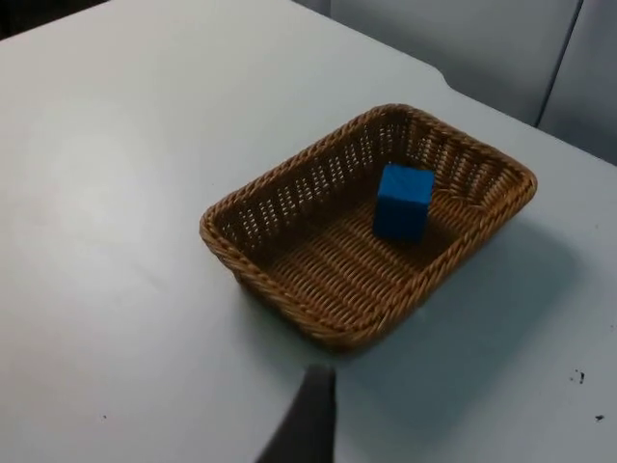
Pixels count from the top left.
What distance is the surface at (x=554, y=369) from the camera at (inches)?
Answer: 19.7 in
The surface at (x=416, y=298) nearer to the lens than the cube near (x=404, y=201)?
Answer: yes
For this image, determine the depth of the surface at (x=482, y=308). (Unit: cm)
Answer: 54.2 cm
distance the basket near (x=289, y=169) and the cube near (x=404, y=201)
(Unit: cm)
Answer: 11.4 cm
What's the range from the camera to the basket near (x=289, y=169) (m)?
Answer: 0.565 m
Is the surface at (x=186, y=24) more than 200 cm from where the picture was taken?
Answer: no
